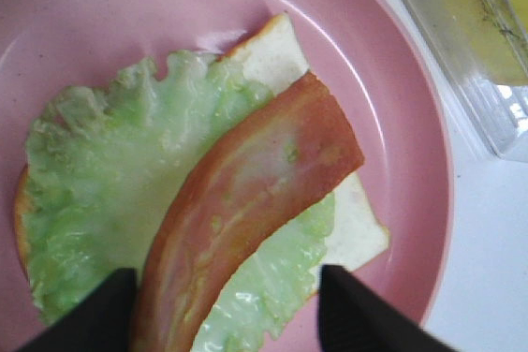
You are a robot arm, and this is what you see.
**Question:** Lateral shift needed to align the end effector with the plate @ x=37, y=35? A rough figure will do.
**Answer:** Left by 7 centimetres

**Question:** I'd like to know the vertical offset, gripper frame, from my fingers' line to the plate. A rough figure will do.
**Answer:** Up by 6 centimetres

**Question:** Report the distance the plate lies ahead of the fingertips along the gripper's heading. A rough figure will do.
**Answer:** About 7 centimetres

